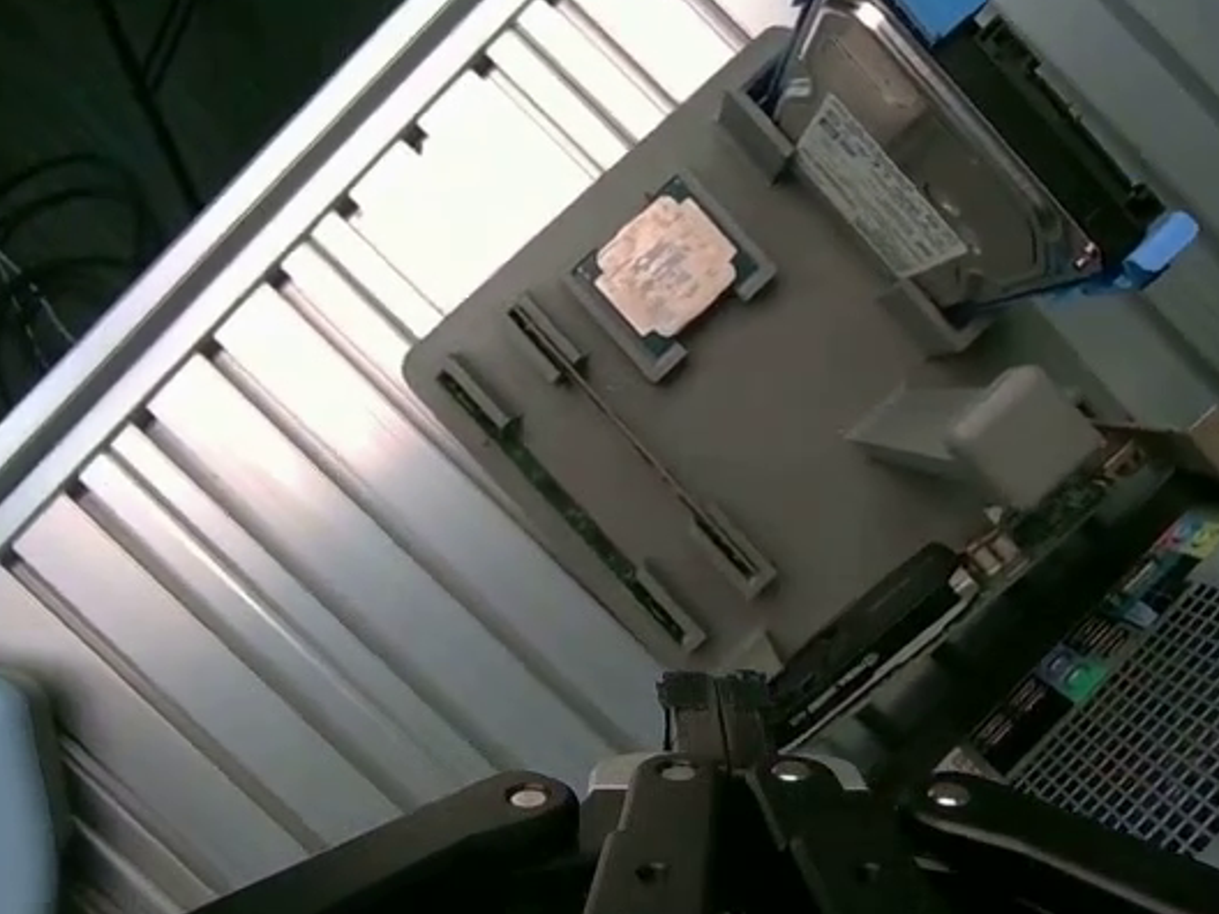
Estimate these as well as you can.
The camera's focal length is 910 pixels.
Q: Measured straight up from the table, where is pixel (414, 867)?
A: Its height is 11.0 inches.
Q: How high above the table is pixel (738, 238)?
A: It's 0.8 inches up.
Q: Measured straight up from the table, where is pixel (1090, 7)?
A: It's 0.0 inches up.
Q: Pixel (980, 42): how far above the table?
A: Its height is 6.0 inches.
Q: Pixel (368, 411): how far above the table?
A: It's 0.0 inches up.
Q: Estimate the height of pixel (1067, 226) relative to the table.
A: It's 5.8 inches up.
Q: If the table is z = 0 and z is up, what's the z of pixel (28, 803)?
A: It's 1.3 inches up.
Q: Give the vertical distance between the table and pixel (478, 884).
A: Its height is 10.8 inches.
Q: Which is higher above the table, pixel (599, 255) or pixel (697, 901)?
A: It's pixel (697, 901).
